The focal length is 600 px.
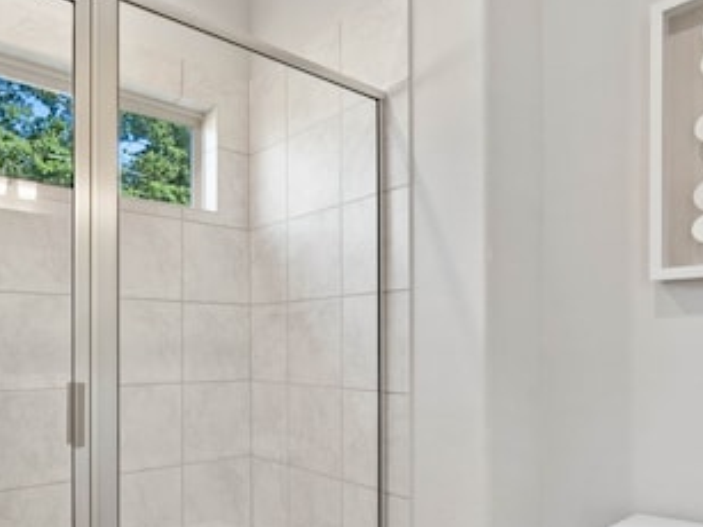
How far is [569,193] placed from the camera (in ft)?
5.19

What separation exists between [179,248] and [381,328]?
24.2 inches

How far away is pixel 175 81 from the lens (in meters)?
1.64

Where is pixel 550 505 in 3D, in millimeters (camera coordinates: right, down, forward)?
(520, 637, 1514)

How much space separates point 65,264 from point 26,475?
62 centimetres

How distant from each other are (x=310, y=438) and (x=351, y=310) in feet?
1.41

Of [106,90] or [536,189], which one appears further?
[536,189]

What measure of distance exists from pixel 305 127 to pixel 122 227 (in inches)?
27.0

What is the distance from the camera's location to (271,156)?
1.93 meters

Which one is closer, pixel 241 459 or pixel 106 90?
pixel 106 90

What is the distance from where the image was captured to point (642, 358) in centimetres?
140

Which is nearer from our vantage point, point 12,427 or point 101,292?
point 101,292

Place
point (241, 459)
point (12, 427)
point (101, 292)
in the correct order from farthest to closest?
point (241, 459)
point (12, 427)
point (101, 292)

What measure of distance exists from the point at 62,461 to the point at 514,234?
1.21m

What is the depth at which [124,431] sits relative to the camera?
142cm

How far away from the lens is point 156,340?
161 centimetres

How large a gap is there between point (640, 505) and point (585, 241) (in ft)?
2.13

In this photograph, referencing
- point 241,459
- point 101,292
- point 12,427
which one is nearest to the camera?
point 101,292

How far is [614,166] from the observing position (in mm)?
1509

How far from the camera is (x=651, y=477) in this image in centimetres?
136

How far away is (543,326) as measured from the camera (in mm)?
1587

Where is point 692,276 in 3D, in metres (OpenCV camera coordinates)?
(0.74, 0.04, 1.32)

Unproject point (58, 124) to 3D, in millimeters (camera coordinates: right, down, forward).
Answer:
(-666, -305, 1402)
